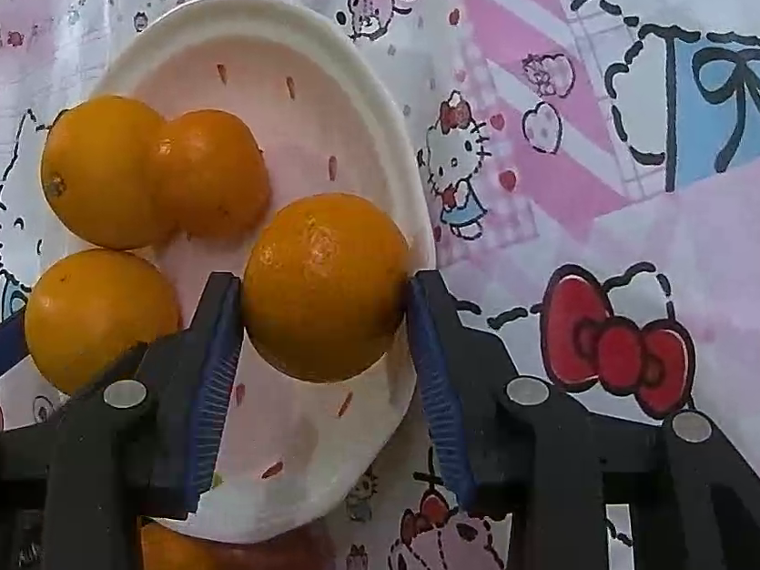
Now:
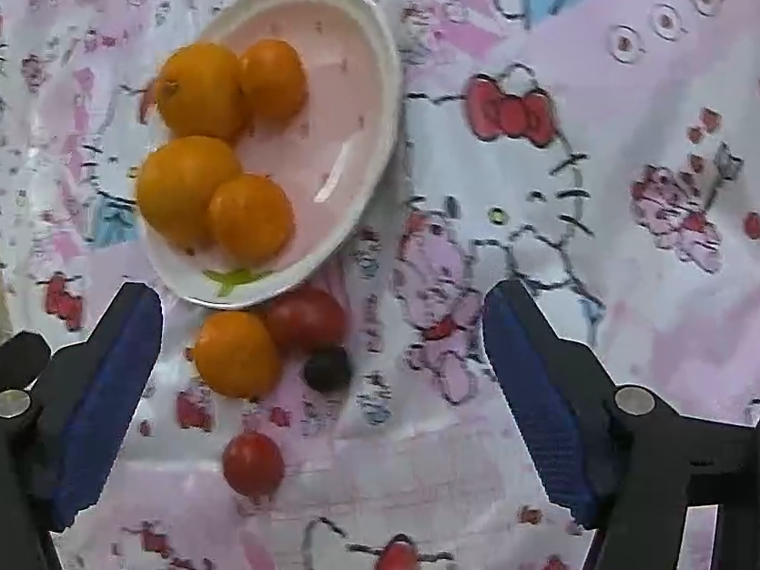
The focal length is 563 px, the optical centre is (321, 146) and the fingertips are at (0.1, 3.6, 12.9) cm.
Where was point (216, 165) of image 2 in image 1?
[129, 311]
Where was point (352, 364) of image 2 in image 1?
out of view
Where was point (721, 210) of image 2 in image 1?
out of view
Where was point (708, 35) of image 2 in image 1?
out of view
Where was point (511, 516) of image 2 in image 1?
out of view
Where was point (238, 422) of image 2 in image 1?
out of view
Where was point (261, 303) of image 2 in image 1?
[206, 540]
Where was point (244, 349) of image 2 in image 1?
out of view
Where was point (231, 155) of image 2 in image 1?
[156, 273]
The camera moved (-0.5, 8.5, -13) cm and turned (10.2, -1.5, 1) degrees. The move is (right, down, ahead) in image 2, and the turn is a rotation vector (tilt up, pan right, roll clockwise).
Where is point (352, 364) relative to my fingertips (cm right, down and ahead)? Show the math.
In image 1: out of view, so can't triangulate
Depth by eye ≈ 24.0 cm
Right of the camera ≈ 1.4 cm
Down from the camera ≈ 9.8 cm
From the fingertips = (right, down, depth) - fingertips = (1.4, 9.8, 24.0) - (0.1, 3.6, 12.9) = (1.3, 6.2, 11.1) cm
Would the fingertips close on that exact spot? no
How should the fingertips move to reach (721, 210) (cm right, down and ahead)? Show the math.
In image 1: out of view, so can't triangulate
Depth by eye ≈ 17.2 cm
Right of the camera ≈ 15.1 cm
Down from the camera ≈ 2.4 cm
From the fingertips = (right, down, depth) - fingertips = (15.1, 2.4, 17.2) - (0.1, 3.6, 12.9) = (15.0, -1.2, 4.3) cm
Would the fingertips close on that exact spot? no
